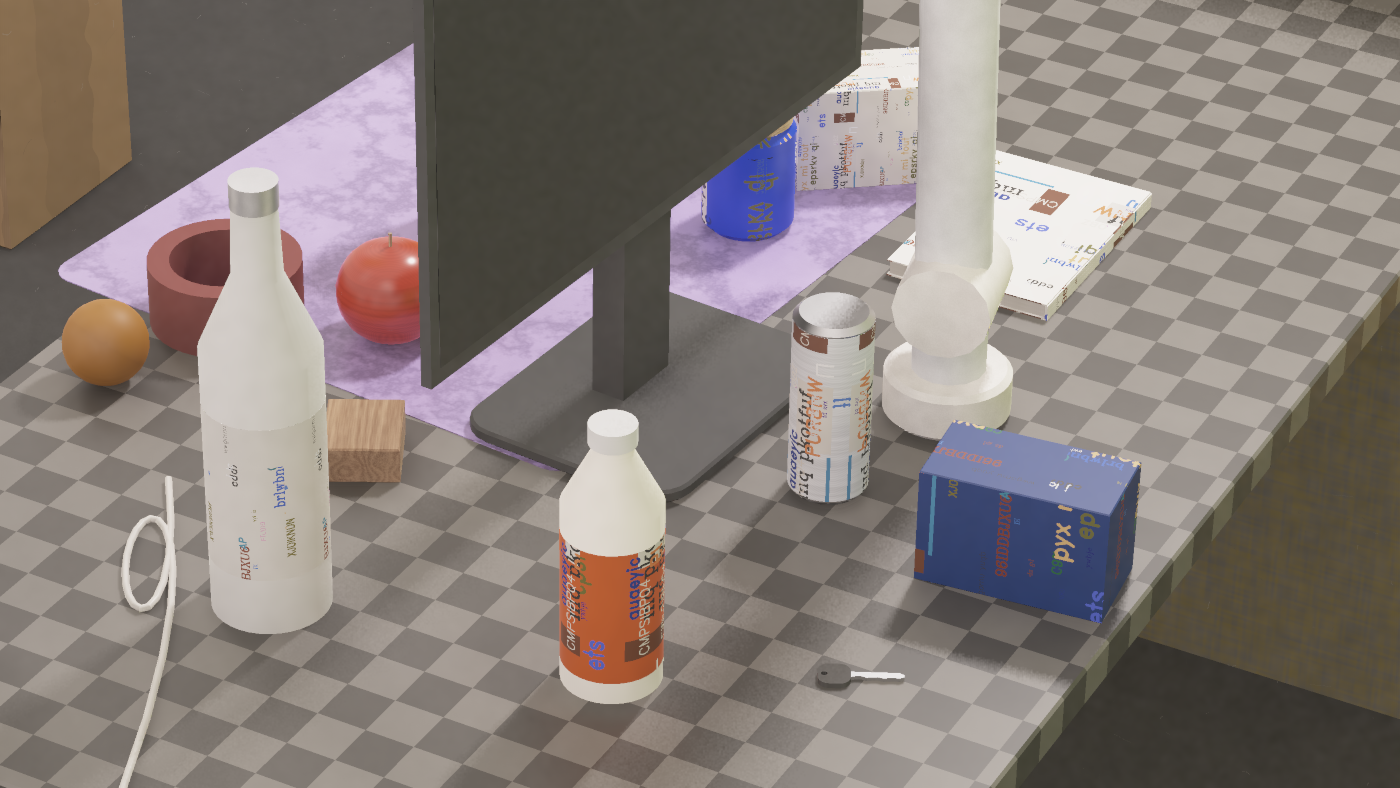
Seen from the camera, the monitor at x=595, y=184 lies at a depth of 2.7 m.
The camera is separated from the can at x=830, y=398 by 2.7 m.
The direct distance between the monitor at x=595, y=184 and the ball at x=105, y=342 works out to 0.4 m.
The camera sees the key at x=844, y=676 at a depth of 2.6 m.
In terms of distance to the camera, between the ball at x=105, y=342 and the surface at x=1306, y=514 the larger belongs to the surface at x=1306, y=514.
The distance separating the surface at x=257, y=204 and the can at x=830, y=398 is roughly 0.4 m.
